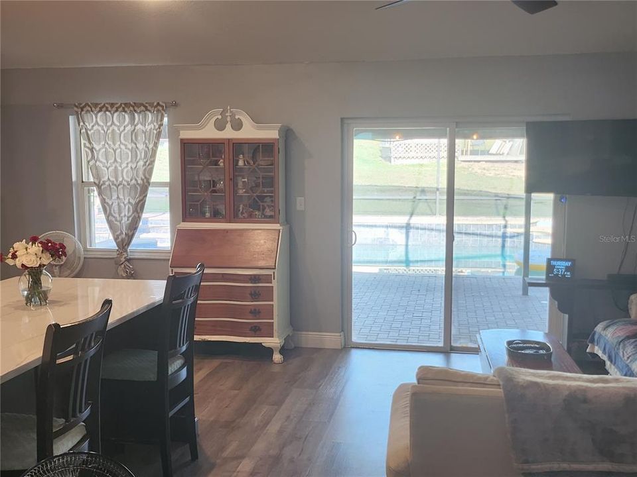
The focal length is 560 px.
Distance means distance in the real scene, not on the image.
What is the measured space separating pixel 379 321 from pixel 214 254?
1.61 m

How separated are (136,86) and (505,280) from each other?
145 inches

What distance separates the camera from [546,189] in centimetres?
442

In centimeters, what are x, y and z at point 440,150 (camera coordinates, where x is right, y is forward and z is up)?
(104, 475, 76)

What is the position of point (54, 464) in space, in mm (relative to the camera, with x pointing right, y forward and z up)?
(-677, 1426, -578)

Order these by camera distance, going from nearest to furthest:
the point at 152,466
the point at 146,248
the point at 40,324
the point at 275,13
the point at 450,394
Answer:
the point at 450,394 < the point at 40,324 < the point at 152,466 < the point at 275,13 < the point at 146,248

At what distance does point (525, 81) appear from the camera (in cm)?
446

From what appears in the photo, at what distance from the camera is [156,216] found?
518 centimetres

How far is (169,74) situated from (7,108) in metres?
1.65

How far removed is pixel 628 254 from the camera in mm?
4422

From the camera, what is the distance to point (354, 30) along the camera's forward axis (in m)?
3.80

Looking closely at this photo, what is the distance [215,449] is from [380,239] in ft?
8.04

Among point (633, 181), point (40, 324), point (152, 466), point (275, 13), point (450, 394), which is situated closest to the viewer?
point (450, 394)

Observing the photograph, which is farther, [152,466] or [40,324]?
[152,466]

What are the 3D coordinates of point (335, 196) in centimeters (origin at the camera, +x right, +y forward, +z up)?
(15, 481, 36)

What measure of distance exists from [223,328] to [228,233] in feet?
2.57

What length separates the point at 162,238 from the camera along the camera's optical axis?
5184mm

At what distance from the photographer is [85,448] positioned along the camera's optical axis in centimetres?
208

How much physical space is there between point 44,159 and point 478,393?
478 centimetres

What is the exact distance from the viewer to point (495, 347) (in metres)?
3.44

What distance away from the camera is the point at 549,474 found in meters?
1.80

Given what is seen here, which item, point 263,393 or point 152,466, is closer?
point 152,466

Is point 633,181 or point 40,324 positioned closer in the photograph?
point 40,324
